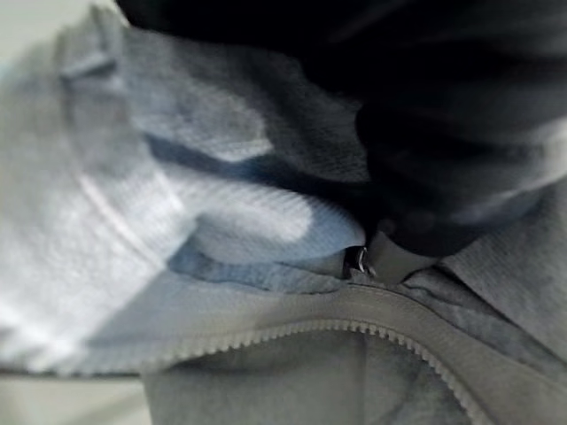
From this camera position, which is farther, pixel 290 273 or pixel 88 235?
pixel 290 273

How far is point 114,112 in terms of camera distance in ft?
0.20

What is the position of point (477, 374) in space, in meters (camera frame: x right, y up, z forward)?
(0.060, -0.047, 0.089)

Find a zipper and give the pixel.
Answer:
[353, 325]

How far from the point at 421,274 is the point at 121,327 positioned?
0.09m

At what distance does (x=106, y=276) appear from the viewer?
0.204 ft

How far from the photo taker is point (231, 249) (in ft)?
0.25

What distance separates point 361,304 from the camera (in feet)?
0.34

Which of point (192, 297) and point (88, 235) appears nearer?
point (88, 235)

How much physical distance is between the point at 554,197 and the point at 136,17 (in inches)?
4.53

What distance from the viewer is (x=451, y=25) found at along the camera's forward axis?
0.143 ft

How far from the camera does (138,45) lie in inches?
2.41

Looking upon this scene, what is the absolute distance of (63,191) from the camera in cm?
5.6

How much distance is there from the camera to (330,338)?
116 millimetres

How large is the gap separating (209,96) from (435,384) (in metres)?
0.12

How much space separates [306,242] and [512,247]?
59 mm

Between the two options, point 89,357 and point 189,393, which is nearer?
point 89,357

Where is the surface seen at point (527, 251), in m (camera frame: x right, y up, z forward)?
(0.066, -0.006, 0.077)
